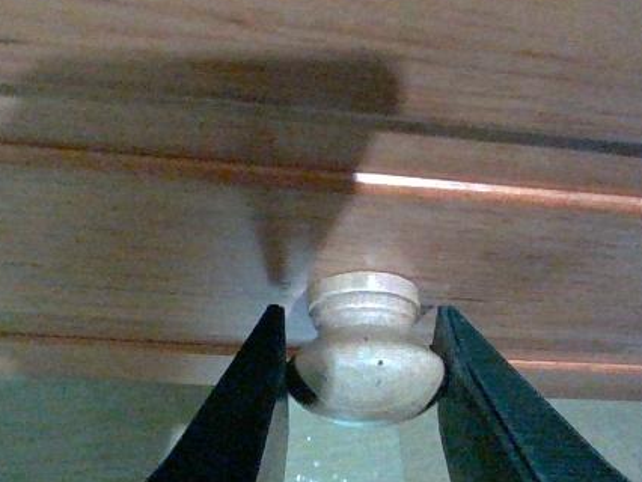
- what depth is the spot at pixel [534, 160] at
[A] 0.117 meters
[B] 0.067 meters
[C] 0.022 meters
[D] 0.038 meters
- [B] 0.067 meters
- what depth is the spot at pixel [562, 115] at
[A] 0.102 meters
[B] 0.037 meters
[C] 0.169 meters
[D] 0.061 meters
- [D] 0.061 meters
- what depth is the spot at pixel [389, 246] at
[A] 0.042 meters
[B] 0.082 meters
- [B] 0.082 meters
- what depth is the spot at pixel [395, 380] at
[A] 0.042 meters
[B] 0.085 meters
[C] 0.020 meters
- [B] 0.085 meters
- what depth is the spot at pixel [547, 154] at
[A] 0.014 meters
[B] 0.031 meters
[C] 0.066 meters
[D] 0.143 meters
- [C] 0.066 meters
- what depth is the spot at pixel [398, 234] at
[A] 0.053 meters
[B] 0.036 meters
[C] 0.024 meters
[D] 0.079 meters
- [D] 0.079 meters
